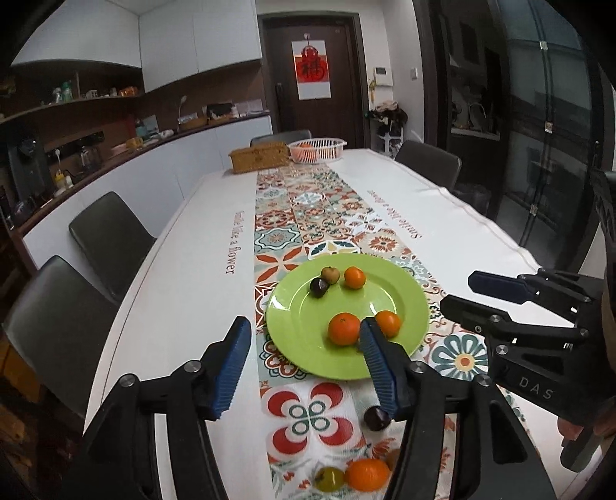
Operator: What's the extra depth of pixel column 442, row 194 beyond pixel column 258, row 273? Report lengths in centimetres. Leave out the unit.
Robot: 20.5
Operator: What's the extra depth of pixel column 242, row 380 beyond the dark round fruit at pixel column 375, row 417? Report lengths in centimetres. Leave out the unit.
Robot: 6.8
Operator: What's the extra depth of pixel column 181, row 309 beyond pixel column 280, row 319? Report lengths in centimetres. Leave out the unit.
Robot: 5.3
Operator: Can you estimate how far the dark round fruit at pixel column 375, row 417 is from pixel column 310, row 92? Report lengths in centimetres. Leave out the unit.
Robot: 251.7
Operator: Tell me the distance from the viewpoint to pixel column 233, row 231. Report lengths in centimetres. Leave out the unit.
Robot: 54.6
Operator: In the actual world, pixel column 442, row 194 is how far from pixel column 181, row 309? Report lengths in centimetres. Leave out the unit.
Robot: 73.5
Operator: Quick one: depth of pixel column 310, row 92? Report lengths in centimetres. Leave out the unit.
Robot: 191.5
